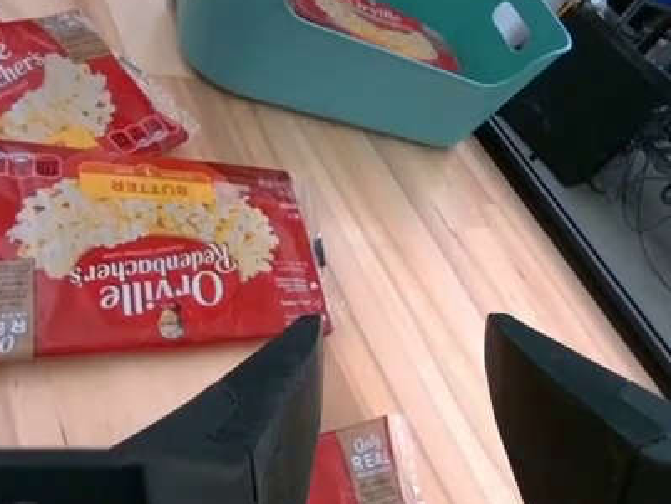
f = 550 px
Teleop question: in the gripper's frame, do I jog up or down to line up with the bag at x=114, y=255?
down

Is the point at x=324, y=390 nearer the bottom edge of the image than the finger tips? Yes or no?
yes

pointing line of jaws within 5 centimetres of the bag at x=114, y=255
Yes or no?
no

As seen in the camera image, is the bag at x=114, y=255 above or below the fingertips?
above

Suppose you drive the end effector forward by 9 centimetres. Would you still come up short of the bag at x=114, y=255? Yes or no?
yes

